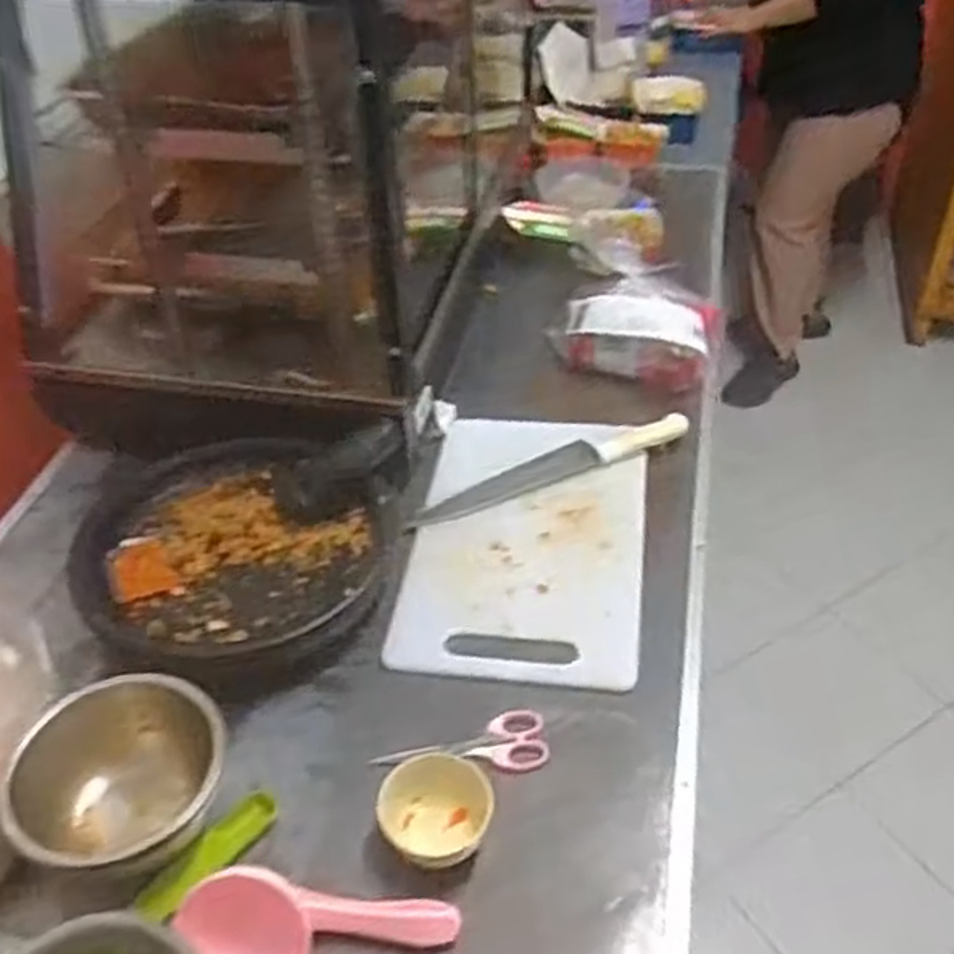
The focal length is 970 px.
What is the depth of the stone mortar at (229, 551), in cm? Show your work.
Edges: (67, 565), (388, 565)
Physical span ≈ 34.5 cm
Span in the image = 388 - 67 = 321 px
Depth = focal length × physical span / span in the image = 970 × 34.5 / 321 = 104.3 cm
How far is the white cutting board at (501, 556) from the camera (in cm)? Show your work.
Edges: (513, 421), (515, 683)
Physical span ≈ 28.7 cm
Span in the image = √((515 - 513)² + (683 - 421)²) = 262 px
Depth = focal length × physical span / span in the image = 970 × 28.7 / 262 = 106.3 cm
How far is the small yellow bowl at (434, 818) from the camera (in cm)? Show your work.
Edges: (374, 810), (494, 810)
Physical span ≈ 10.1 cm
Span in the image = 494 - 374 = 120 px
Depth = focal length × physical span / span in the image = 970 × 10.1 / 120 = 81.6 cm
